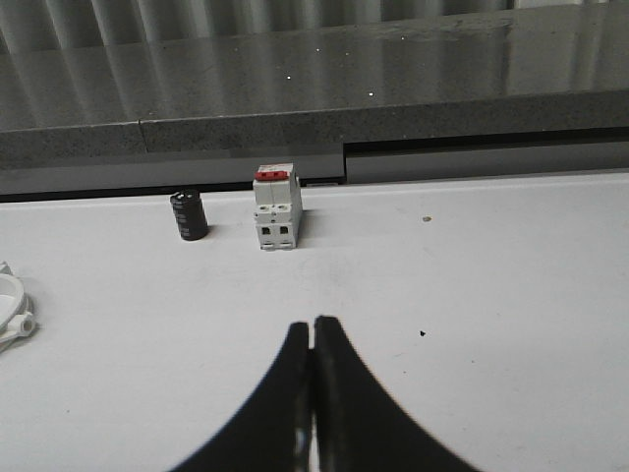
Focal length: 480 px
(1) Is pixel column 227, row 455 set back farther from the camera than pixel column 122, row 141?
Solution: No
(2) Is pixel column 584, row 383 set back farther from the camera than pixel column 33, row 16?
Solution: No
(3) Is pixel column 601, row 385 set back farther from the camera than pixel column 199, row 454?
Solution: Yes
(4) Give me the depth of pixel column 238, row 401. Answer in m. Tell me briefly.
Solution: Its depth is about 0.321 m.
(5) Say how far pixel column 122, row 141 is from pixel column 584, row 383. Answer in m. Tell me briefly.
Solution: They're about 0.501 m apart.
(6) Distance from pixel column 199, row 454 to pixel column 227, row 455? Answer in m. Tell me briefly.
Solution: Around 0.004 m.
